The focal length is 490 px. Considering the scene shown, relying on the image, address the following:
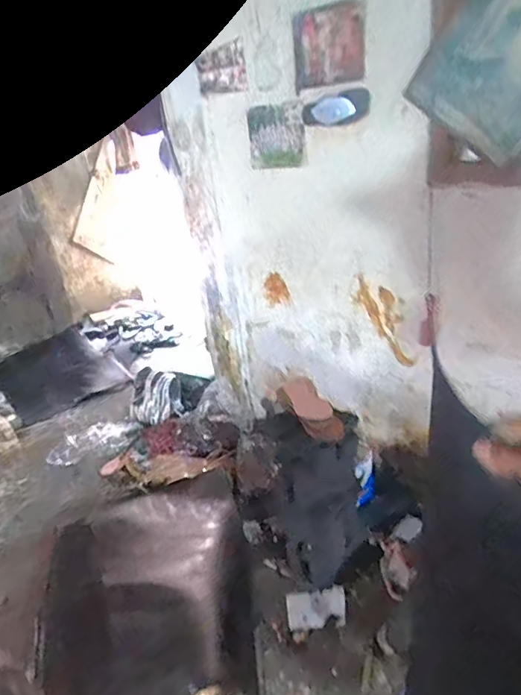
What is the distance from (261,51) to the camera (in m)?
1.63

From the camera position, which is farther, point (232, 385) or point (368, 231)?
point (232, 385)

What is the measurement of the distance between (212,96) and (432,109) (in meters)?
0.83

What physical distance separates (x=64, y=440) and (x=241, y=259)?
1.36 meters

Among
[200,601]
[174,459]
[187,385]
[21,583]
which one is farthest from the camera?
[187,385]

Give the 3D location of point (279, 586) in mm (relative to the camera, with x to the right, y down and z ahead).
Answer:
(63, 809, 1643)

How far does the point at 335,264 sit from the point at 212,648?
1.28 metres

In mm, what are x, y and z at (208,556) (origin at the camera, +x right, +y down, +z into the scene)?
(-172, 690, 1599)

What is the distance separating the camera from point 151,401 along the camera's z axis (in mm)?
2627

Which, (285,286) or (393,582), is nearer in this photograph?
(393,582)

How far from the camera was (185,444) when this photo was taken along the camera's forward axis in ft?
7.39

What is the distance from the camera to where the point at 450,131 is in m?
1.33

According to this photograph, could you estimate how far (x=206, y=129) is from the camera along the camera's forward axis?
188.5 cm

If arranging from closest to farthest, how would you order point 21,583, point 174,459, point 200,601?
point 200,601
point 21,583
point 174,459

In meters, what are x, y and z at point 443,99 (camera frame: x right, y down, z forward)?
(0.486, -0.659, 1.337)

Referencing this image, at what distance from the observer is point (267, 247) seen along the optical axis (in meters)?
1.93

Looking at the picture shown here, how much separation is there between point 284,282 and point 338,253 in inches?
10.94

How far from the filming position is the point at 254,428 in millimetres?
2266

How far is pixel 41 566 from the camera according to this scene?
1845mm

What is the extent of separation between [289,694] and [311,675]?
0.09 meters

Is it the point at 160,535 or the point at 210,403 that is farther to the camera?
the point at 210,403

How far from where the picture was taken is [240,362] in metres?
2.31

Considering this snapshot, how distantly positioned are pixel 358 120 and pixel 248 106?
443mm
